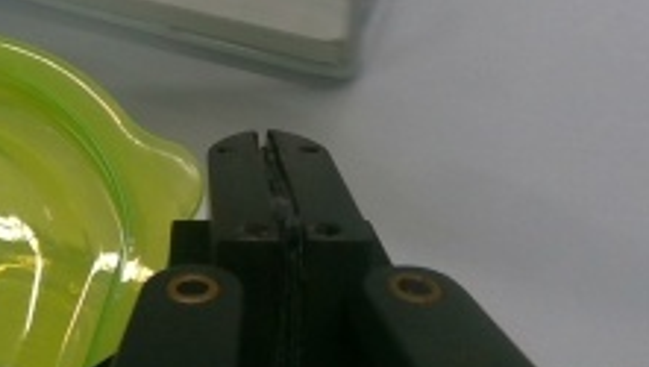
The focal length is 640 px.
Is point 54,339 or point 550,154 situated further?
point 550,154

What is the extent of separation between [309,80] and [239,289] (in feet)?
0.389

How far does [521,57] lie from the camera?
0.186 metres

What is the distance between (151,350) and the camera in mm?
61

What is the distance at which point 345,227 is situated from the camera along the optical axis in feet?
0.274

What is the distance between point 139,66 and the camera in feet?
0.612

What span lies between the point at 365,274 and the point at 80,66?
142 millimetres

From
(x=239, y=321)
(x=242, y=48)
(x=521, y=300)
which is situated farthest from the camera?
(x=242, y=48)

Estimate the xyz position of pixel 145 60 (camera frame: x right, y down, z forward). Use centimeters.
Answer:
(-5.4, -3.8, 18.7)

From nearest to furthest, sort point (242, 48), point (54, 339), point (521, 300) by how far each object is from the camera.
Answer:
1. point (54, 339)
2. point (521, 300)
3. point (242, 48)

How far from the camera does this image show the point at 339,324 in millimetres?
81

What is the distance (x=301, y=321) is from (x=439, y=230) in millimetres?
89

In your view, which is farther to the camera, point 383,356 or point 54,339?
point 54,339

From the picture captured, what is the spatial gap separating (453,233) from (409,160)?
0.87 inches

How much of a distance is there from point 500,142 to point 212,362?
0.425ft

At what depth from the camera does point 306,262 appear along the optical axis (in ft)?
0.261

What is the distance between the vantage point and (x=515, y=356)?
0.066 metres

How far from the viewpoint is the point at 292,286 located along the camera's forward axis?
0.081 metres

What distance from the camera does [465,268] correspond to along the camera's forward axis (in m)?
0.160

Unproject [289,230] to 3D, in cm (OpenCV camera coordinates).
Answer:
(-0.5, 0.6, 8.4)

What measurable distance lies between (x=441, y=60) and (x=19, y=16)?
135 millimetres

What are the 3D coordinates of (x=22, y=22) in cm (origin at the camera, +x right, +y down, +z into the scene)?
(-9.9, -5.3, 19.5)

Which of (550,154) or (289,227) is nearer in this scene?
(289,227)
